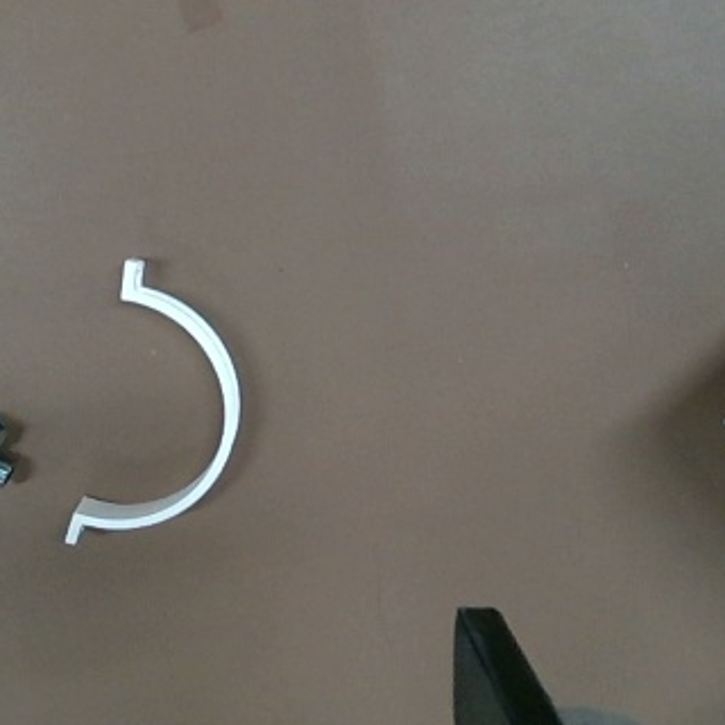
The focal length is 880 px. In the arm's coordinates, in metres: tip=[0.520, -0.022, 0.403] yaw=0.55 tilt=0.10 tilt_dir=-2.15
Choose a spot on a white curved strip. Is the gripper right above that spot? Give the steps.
White curved strip: at (229, 397)
Spot straight below the gripper: (298, 312)
Gap right in the image ~ -0.045 m
Gap up in the image ~ -0.054 m
Image right, in the arm's axes = (cos(yaw), sin(yaw)) = (cos(0.55), sin(0.55)) = (0.853, 0.523)
Image up, in the arm's axes = (-sin(yaw), cos(yaw)) = (-0.523, 0.853)
Move = gap right * image right + gap up * image up = -0.045 * (0.853, 0.523) + (-0.054) * (-0.523, 0.853) = (-0.010, -0.070) m
Target = tip + move = (0.520, -0.022) + (-0.010, -0.070) = (0.510, -0.092) m
Length of the move = sqrt((-0.010)**2 + (-0.070)**2) = 0.071 m
Lined up (within 0.02 m)? 0.071 >= 0.02, so no
